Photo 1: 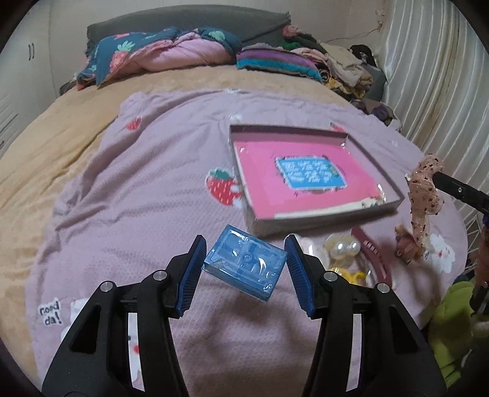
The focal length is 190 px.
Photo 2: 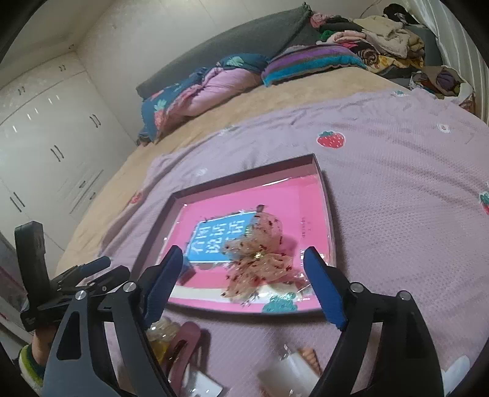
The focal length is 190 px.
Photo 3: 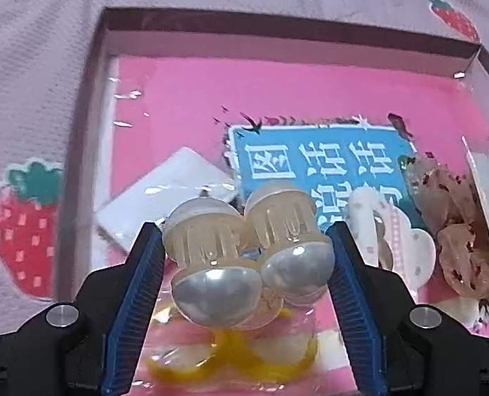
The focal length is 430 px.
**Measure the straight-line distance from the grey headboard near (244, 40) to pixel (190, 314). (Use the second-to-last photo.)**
roughly 2.048 metres

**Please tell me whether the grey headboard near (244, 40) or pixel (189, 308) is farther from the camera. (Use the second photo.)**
That's the grey headboard near (244, 40).

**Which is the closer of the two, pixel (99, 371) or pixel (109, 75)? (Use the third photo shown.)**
Pixel (99, 371).

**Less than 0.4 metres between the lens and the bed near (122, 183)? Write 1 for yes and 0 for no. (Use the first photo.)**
1

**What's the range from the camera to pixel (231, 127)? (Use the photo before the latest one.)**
0.585 metres.

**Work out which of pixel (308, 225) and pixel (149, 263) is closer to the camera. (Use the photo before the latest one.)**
Pixel (308, 225) is in front.

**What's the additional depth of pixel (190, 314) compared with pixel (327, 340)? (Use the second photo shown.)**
I'd say 0.080 metres.

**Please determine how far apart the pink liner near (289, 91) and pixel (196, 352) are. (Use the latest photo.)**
My estimate is 0.181 metres.

